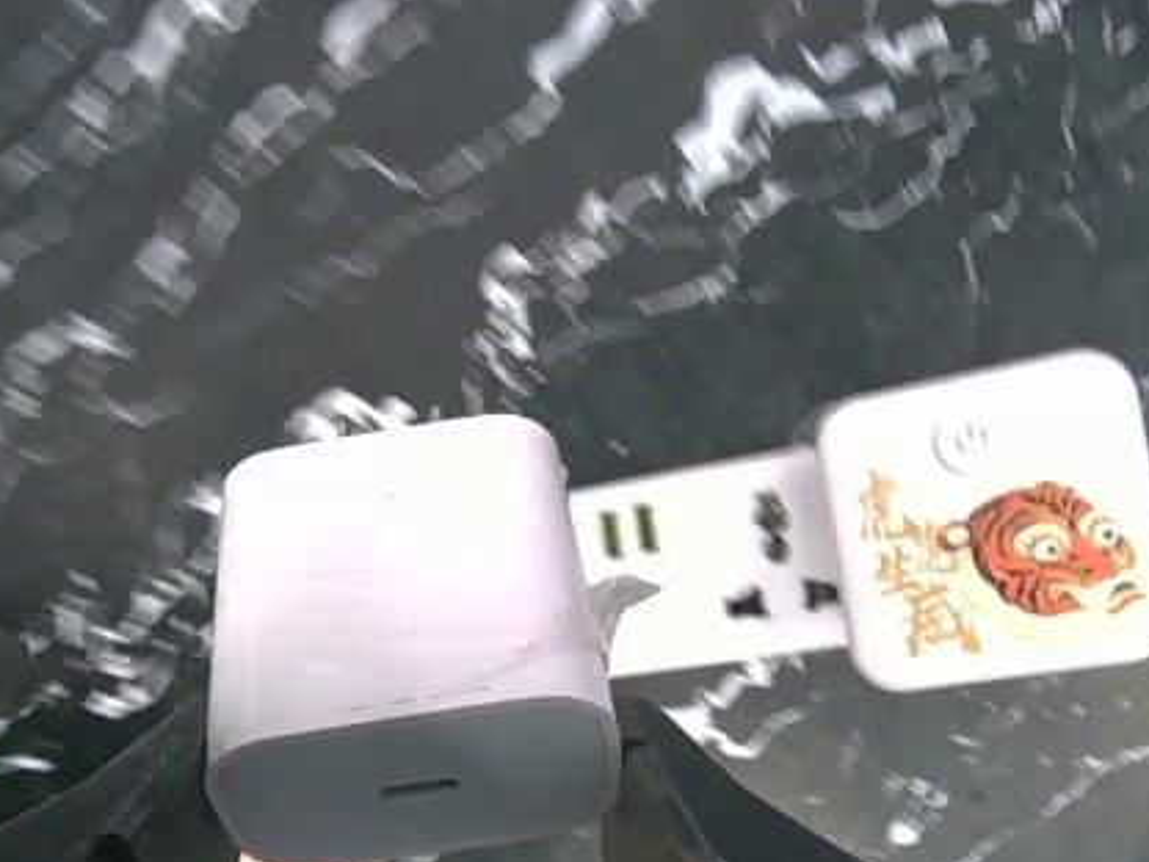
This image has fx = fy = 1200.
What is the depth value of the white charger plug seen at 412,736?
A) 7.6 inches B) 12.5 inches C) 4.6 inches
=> C) 4.6 inches
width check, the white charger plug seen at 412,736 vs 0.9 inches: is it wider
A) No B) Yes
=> B) Yes
